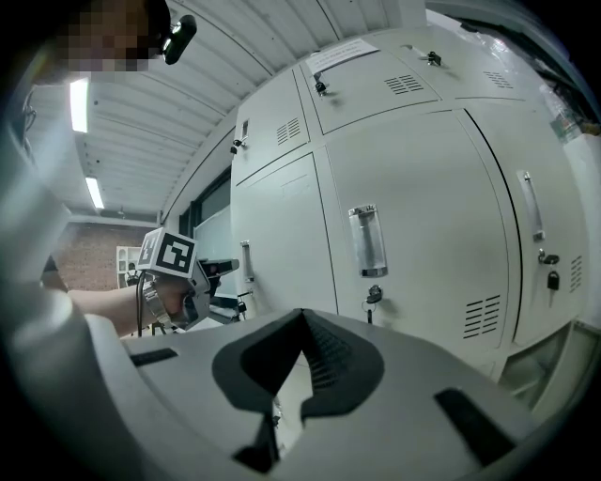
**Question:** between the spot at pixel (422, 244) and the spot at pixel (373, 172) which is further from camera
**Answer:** The spot at pixel (373, 172), I'd say.

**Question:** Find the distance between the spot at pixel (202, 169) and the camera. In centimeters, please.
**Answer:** I'd say 179.5 cm.

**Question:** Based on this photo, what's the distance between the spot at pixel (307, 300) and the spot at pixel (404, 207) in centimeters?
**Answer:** It's about 22.9 cm.

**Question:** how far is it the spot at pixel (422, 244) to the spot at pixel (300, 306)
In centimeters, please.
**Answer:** 23.4 cm or so.

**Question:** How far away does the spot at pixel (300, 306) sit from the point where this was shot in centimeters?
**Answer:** Approximately 26.4 cm.

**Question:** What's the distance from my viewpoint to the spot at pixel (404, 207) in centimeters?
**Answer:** It's roughly 18.0 cm from the lens.

